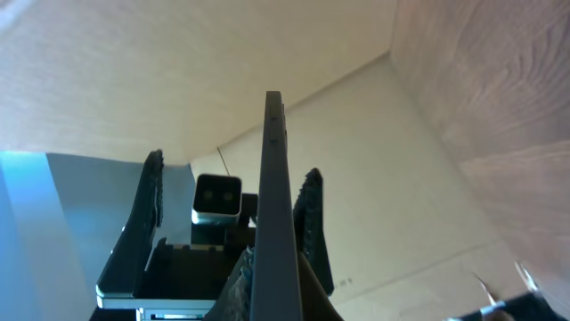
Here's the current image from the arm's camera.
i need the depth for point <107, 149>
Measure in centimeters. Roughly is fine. Around 67 centimeters.
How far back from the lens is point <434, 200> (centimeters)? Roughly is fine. That's 83 centimeters.
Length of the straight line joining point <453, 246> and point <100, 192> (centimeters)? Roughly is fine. ~295 centimeters
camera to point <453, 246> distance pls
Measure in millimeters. 799 millimeters or so.
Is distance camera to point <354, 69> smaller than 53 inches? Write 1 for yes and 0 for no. 1
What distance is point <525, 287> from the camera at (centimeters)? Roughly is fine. Approximately 74 centimeters.
